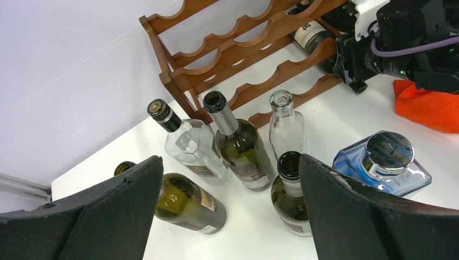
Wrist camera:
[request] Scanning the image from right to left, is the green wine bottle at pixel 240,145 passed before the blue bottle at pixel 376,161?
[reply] no
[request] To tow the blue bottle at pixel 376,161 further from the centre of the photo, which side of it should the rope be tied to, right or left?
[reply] right
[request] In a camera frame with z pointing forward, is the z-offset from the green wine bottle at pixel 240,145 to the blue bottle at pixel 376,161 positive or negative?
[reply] negative
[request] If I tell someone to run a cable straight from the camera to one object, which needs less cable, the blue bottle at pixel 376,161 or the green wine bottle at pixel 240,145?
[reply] the blue bottle
